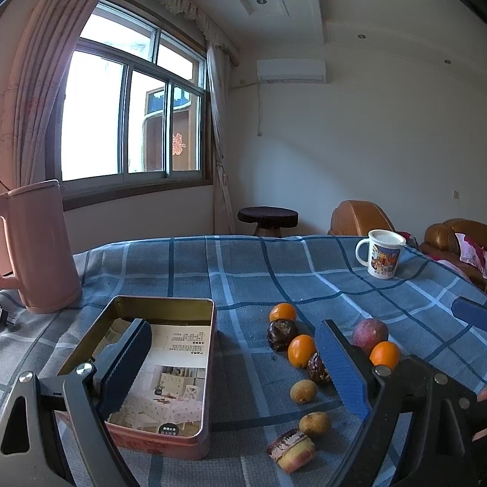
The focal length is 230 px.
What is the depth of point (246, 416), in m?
0.182
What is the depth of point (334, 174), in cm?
225.6
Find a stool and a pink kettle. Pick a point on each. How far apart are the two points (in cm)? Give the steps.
Stool: pixel (270, 218), depth: about 217.5 cm
Pink kettle: pixel (45, 278), depth: about 30.6 cm
Offset in the image plane: about 81.0 cm
Depth offset = 217.5 - 30.6 = 186.9 cm
Distance = sqrt(offset in the image plane^2 + depth offset^2) = sqrt(81.0^2 + 186.9^2) = 203.7 cm
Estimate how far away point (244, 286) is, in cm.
42.5
